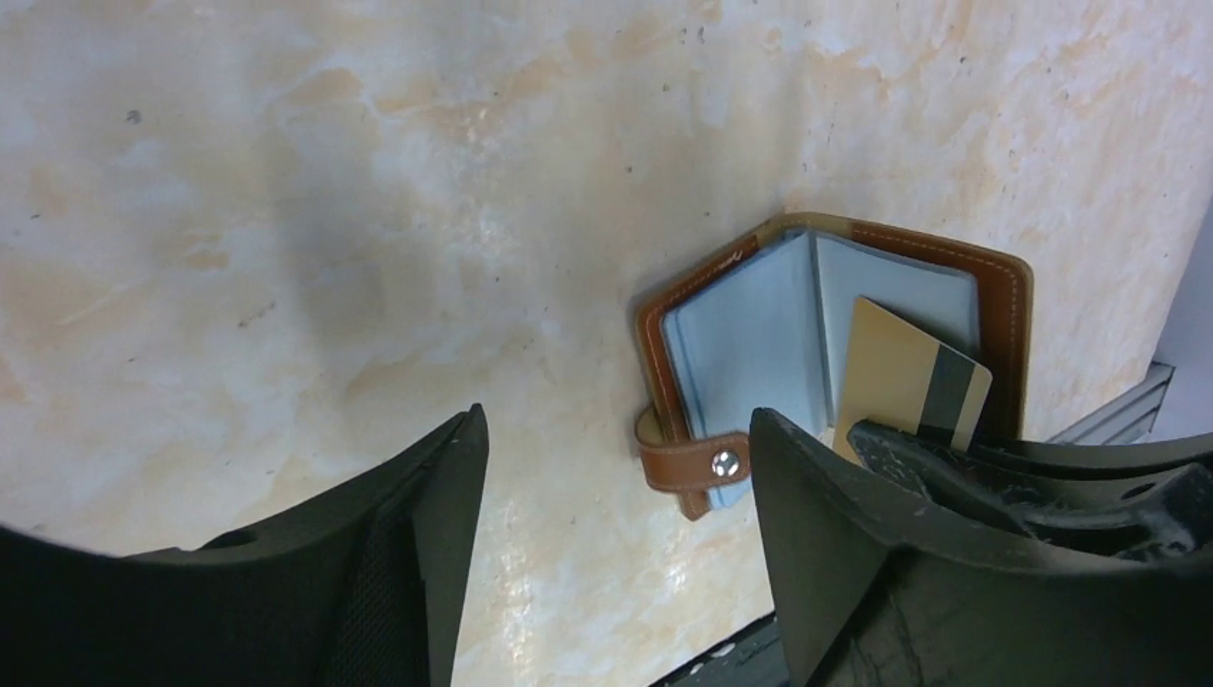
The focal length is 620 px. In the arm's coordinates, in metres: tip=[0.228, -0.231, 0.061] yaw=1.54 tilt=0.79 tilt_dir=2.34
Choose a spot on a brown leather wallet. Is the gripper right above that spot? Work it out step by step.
Brown leather wallet: at (675, 457)
Going straight down, the gripper lands at: (525, 364)
Error right in the picture ~ 0.046 m
Error up in the picture ~ -0.039 m
Picture right, in the arm's axes = (cos(yaw), sin(yaw)) = (cos(1.54), sin(1.54)) = (0.031, 1.000)
Picture up, in the arm's axes = (-sin(yaw), cos(yaw)) = (-1.000, 0.031)
Move = error right * picture right + error up * picture up = 0.046 * (0.031, 1.000) + (-0.039) * (-1.000, 0.031) = (0.040, 0.045) m
Goal = tip + move = (0.228, -0.231) + (0.040, 0.045) = (0.268, -0.186) m
Length of the move = sqrt(0.040**2 + 0.045**2) = 0.060 m
Lined up (within 0.02 m)? 0.060 >= 0.02, so no
